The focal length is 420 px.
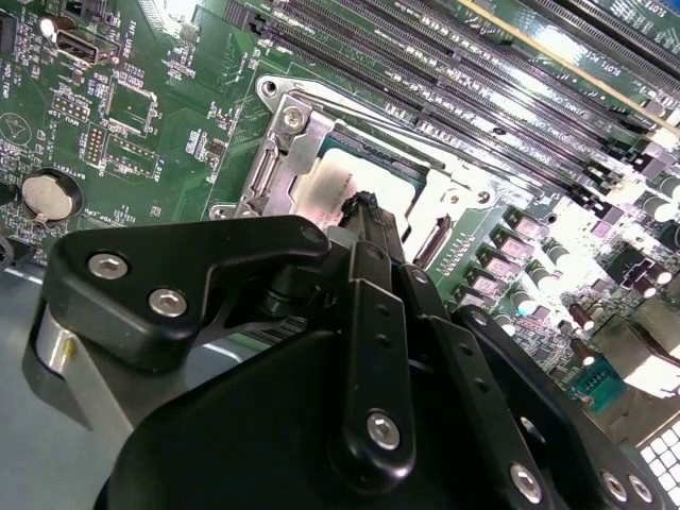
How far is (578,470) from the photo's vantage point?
0.276 feet

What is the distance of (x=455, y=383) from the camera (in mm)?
85

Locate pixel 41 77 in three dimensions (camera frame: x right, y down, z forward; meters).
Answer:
(-0.111, -0.065, 0.156)

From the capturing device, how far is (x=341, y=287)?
0.359 ft

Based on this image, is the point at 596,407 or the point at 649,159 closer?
the point at 649,159

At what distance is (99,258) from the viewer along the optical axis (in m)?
0.074

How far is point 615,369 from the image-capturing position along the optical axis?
18.7 centimetres

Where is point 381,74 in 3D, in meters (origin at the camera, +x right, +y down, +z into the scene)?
(0.015, -0.063, 0.150)

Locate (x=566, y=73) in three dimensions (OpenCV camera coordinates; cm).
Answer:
(8.2, -6.4, 14.9)

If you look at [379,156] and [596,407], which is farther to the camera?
[596,407]

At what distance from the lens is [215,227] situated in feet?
0.322

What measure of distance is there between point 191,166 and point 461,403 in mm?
138

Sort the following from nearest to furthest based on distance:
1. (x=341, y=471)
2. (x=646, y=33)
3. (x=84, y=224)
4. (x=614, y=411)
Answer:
(x=341, y=471) < (x=646, y=33) < (x=84, y=224) < (x=614, y=411)

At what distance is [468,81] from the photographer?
0.151 metres

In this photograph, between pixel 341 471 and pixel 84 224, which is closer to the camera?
pixel 341 471

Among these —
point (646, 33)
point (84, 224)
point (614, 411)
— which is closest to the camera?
point (646, 33)

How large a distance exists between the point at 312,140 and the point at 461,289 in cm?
9.5

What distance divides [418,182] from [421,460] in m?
0.114

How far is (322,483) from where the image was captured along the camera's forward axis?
61mm

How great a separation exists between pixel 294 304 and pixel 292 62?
91mm

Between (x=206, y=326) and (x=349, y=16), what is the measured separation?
0.365ft

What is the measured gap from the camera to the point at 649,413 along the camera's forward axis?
7.52 inches

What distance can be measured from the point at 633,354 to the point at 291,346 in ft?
0.565
